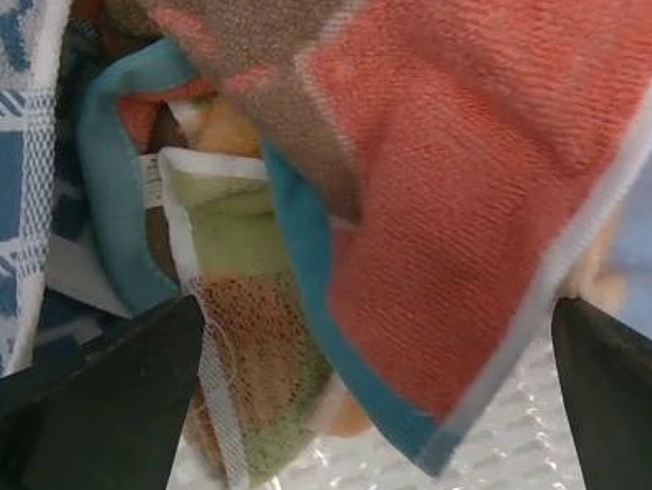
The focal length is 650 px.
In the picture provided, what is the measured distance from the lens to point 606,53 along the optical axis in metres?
0.110

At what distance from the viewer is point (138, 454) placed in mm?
120

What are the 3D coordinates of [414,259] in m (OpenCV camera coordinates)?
(0.019, 0.003, 0.134)

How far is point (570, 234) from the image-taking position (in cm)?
11.6

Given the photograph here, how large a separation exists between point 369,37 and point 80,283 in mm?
102

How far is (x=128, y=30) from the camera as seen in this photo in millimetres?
175

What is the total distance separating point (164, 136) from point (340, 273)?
0.245 feet

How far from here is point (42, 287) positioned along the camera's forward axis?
0.477 ft

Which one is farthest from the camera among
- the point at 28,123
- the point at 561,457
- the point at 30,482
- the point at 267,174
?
the point at 561,457

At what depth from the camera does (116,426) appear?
11.2 centimetres

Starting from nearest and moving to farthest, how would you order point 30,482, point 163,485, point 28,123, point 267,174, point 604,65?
point 30,482
point 604,65
point 163,485
point 28,123
point 267,174

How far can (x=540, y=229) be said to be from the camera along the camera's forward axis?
0.120 metres

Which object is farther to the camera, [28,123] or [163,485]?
[28,123]

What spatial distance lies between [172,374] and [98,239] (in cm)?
6.2

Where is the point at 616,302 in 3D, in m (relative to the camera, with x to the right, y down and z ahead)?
(0.070, 0.014, 0.148)

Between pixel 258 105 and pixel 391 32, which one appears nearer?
pixel 391 32

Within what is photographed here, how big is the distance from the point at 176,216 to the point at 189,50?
0.161 feet

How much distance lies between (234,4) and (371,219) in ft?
0.180

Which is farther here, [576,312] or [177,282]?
[177,282]

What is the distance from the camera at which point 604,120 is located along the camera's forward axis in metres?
0.111

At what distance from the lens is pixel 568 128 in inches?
4.51

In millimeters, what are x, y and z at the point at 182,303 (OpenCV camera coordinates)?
(-31, 13, 146)

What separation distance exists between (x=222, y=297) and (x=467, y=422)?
0.082 m
